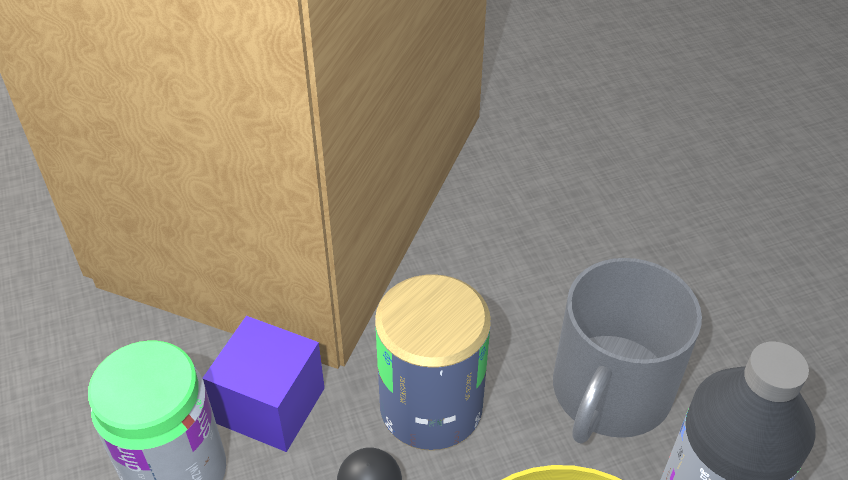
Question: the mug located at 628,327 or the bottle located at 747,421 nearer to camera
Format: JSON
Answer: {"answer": "bottle"}

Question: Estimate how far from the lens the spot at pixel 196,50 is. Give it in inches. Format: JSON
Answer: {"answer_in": 20.6}

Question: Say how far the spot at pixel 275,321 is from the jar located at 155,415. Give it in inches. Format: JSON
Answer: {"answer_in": 6.1}

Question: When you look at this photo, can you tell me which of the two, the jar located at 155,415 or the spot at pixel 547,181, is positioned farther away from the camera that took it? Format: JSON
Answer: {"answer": "spot at pixel 547,181"}

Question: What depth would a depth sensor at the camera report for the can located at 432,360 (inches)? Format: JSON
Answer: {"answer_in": 22.9}

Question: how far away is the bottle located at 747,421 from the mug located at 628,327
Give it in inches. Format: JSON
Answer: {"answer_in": 8.0}

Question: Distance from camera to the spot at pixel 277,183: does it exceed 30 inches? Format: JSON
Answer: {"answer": false}

